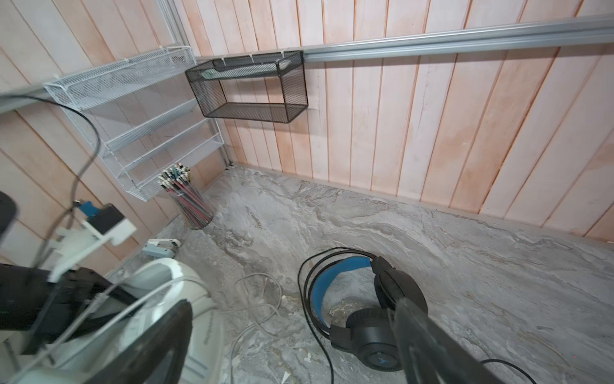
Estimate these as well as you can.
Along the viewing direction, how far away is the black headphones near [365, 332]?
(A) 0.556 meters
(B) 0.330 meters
B
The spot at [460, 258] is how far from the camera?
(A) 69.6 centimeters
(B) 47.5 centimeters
B
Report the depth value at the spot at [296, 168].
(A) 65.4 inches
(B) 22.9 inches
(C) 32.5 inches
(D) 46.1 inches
C
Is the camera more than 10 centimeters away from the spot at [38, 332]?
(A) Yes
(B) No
A
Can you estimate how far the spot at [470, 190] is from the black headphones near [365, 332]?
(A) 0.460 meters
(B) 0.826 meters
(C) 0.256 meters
A
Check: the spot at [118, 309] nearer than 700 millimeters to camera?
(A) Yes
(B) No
A
